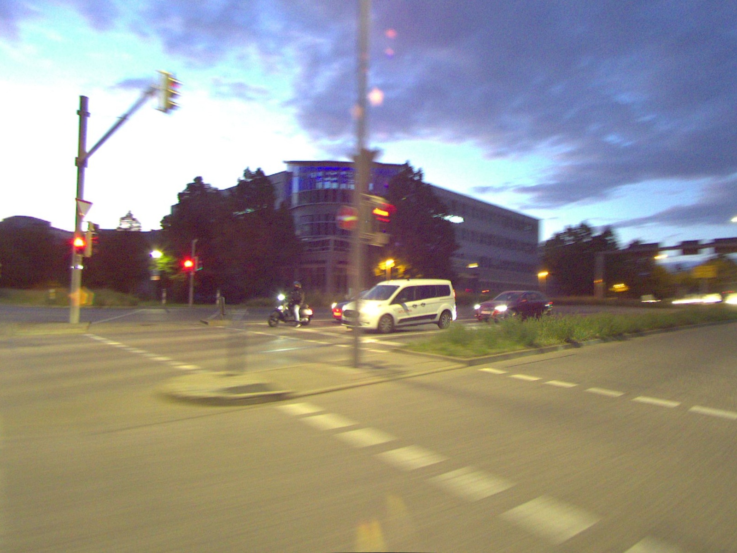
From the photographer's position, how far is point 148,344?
11.9m

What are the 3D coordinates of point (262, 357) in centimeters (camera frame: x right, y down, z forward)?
(-225, 167, 976)

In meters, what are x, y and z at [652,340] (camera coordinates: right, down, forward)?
(8.88, 1.93, 13.88)

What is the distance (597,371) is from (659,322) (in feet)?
36.0

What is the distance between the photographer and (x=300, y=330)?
15.5 metres

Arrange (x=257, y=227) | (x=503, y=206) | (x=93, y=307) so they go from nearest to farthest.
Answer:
1. (x=93, y=307)
2. (x=257, y=227)
3. (x=503, y=206)

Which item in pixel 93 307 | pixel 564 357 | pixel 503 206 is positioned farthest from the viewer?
pixel 503 206

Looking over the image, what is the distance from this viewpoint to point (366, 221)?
876 centimetres

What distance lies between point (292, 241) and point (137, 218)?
92.6ft

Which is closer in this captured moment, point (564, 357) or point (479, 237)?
point (564, 357)

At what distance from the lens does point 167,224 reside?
4197cm

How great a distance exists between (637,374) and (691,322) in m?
15.4

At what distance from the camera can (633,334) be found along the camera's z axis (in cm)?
1499

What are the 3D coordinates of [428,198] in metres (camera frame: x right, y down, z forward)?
(5.74, -7.11, 42.87)

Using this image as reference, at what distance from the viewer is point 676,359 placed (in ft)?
32.9

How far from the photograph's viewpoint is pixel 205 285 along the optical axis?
149 ft

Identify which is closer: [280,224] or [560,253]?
[280,224]

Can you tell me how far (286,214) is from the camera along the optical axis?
134 feet

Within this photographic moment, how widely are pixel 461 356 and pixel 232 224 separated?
34.7m

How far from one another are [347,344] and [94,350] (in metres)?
5.90

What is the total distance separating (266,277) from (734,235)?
4885cm

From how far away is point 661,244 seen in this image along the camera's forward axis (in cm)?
5311

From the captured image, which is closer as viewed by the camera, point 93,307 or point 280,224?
point 93,307
